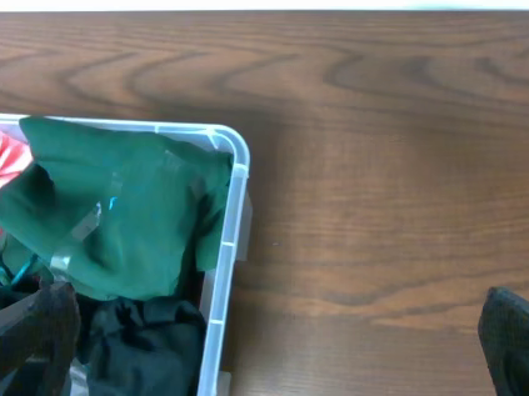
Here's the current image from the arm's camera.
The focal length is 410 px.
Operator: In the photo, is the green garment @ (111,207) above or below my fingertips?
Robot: In the photo, the green garment @ (111,207) is above the fingertips.
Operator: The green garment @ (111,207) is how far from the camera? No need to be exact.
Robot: The green garment @ (111,207) sits about 296 millimetres away.
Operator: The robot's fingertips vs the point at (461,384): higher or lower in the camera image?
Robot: The robot's fingertips are higher in the camera image.
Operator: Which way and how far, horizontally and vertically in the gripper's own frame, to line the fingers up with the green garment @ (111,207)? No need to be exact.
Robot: To center the green garment @ (111,207) on the tool axis, the gripper moves 123 millimetres to the left and 78 millimetres down.
